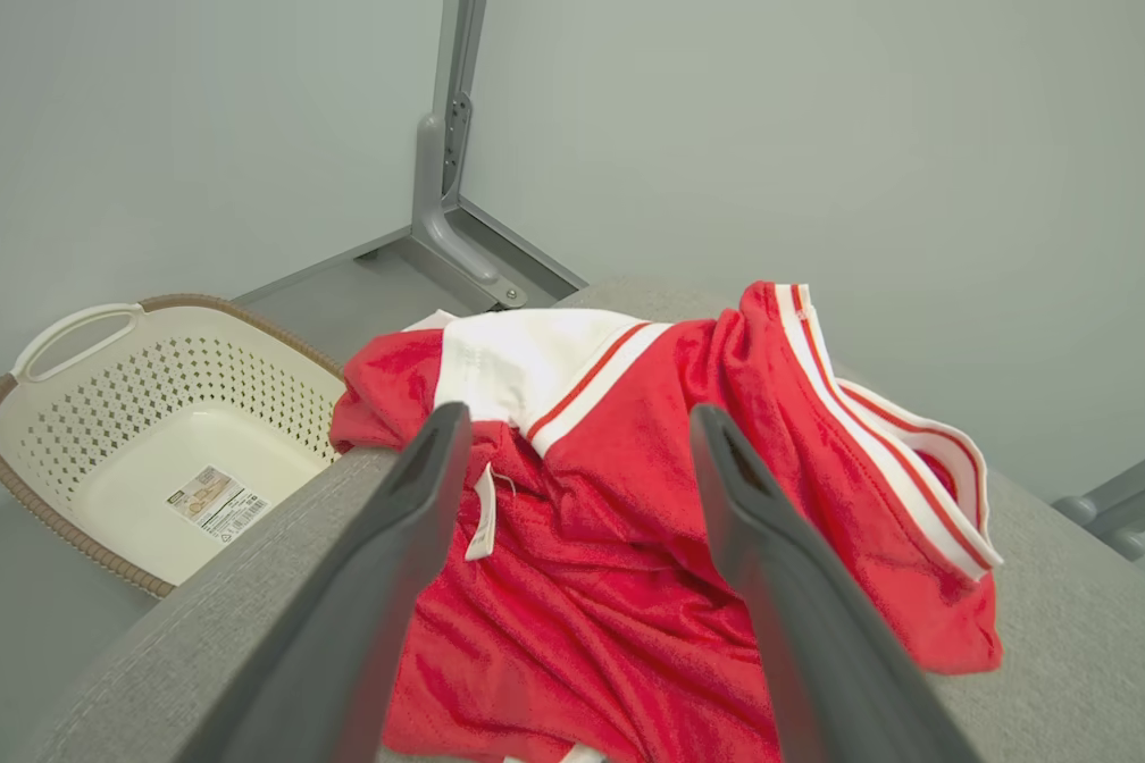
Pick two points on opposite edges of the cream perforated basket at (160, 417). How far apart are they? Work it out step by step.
True span: about 24.5 cm
Edges: (37, 517), (274, 326)
Span in the image = sqrt((274 - 37)^2 + (517 - 326)^2) = 304 px
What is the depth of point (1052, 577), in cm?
31.2
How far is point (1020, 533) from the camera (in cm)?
33.0
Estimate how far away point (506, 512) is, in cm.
21.3
